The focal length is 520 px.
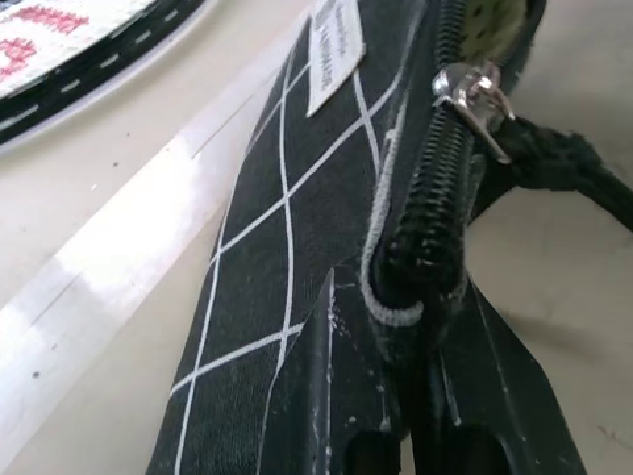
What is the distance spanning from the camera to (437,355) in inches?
2.56

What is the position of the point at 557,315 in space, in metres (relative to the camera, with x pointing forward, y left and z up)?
(0.135, -0.065, -0.021)

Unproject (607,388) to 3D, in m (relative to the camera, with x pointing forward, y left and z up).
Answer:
(0.119, -0.069, -0.036)

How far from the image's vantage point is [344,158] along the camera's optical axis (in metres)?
0.127

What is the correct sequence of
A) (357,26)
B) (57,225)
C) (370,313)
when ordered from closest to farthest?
1. (370,313)
2. (357,26)
3. (57,225)

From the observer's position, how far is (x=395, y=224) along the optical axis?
63 mm

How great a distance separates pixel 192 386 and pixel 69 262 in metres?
0.093

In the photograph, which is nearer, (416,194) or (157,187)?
(416,194)

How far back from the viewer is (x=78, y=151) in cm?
26.8

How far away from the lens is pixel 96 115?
0.290 metres

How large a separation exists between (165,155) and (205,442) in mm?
151

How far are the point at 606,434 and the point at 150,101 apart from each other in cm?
26.2

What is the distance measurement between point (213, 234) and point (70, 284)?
2.25 inches

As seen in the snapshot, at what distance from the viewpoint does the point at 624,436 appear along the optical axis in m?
0.111

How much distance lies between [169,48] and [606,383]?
1.009 ft

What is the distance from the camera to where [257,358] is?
130 mm

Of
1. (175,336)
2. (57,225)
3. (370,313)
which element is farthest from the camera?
(57,225)

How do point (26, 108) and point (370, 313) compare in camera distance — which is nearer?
point (370, 313)

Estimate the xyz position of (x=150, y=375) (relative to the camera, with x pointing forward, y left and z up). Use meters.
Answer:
(0.159, 0.050, -0.042)

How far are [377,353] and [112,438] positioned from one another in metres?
0.113

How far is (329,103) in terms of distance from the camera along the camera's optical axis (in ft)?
0.471

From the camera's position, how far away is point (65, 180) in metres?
0.252

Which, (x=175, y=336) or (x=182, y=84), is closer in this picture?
(x=175, y=336)
